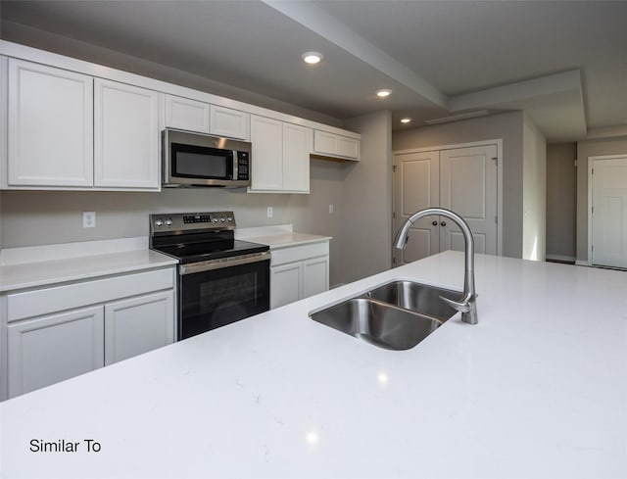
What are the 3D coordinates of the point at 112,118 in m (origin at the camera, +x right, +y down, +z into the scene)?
(-1.29, -0.78, 2.11)

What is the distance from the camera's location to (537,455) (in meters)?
0.54

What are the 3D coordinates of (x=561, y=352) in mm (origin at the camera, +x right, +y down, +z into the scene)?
(680, 308, 905)

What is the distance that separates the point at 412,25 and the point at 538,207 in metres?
4.40

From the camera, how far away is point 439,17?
225cm

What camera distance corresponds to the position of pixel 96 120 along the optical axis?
204 cm

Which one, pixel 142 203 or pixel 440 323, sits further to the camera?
pixel 142 203

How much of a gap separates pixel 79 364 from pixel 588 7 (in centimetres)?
375

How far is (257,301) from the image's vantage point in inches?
103

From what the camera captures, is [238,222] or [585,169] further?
[585,169]

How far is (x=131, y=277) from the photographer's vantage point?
194 centimetres

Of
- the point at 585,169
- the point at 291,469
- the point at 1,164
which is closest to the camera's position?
the point at 291,469

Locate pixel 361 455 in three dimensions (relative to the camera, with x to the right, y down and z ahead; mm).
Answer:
(78, 349, 533)

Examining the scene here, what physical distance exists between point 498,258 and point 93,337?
8.31ft

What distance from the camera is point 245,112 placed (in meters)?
2.86

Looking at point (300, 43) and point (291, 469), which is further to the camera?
point (300, 43)

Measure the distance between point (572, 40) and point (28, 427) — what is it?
3731 millimetres

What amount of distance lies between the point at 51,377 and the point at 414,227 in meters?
4.46

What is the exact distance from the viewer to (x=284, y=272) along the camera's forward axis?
2893 millimetres

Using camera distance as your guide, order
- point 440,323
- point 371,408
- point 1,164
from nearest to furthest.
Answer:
point 371,408 → point 440,323 → point 1,164

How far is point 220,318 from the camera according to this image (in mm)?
2312

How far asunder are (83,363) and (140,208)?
1211 mm

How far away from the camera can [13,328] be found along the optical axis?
61.1 inches
